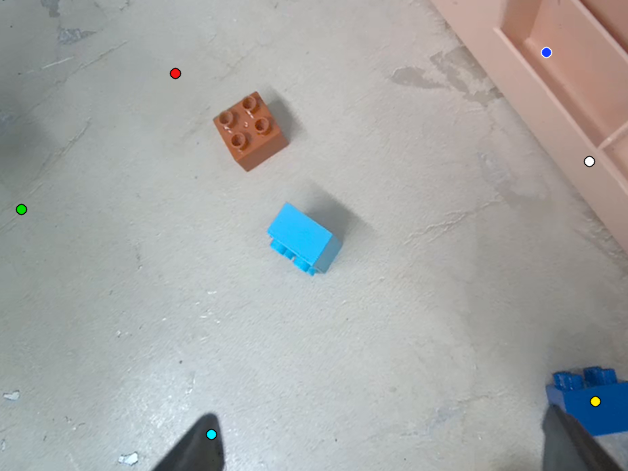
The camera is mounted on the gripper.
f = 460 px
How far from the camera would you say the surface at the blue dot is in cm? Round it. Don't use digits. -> Twenty-four centimetres
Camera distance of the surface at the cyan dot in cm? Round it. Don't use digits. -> Ten centimetres
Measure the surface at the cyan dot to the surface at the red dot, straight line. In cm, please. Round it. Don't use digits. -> Twenty-seven centimetres
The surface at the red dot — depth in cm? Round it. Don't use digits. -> Thirty-two centimetres
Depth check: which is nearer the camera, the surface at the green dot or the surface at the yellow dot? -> The surface at the yellow dot
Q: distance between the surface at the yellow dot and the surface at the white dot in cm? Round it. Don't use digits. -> Eleven centimetres
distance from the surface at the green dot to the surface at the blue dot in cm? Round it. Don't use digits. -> Thirty-four centimetres
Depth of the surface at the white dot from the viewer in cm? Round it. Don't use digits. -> Twenty-one centimetres
